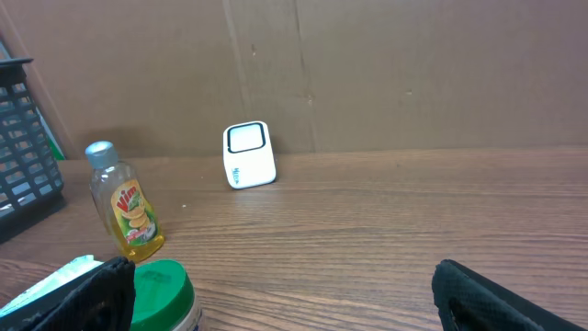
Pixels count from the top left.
**Question:** How far off is the bottle at (125, 210) from whoever took this picture (centimetres)? Roughly is fine. Answer in JSON.
**Answer:** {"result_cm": 38}

**Question:** What's the depth to the green-lidded jar at (168, 309) (centimetres)? Roughly is fine. Answer in JSON.
**Answer:** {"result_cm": 23}

**Question:** Camera frame question: should the TCP go up or down to point at the green-lidded jar at (168, 309)? Answer in JSON.
**Answer:** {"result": "down"}

**Question:** Looking at the gripper, is the green-lidded jar at (168, 309) off to its left or its right? Answer in JSON.
**Answer:** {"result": "left"}

